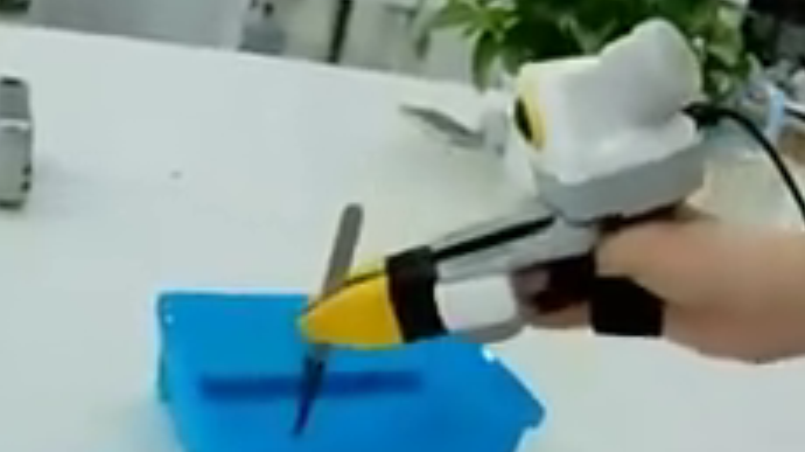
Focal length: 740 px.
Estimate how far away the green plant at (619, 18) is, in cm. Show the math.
Actual size ≈ 38.3 cm
Endpoints: (422, 3), (736, 27)
Size in the image = √((736 - 422)² + (27 - 3)²) = 315 px
Depth = focal length × actual size / size in the image = 740 × 38.3 / 315 = 90.0 cm
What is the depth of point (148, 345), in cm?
39.4
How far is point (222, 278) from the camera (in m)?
0.492
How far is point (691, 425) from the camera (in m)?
0.445
